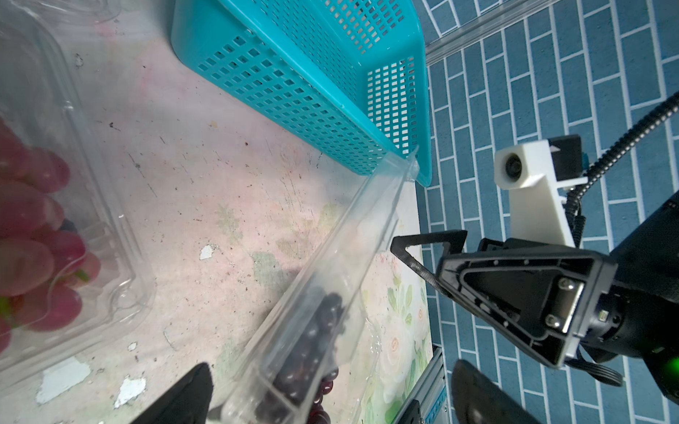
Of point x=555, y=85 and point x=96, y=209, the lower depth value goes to point x=96, y=209.
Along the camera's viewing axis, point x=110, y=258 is 15 cm out.
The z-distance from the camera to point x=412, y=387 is 48 cm.
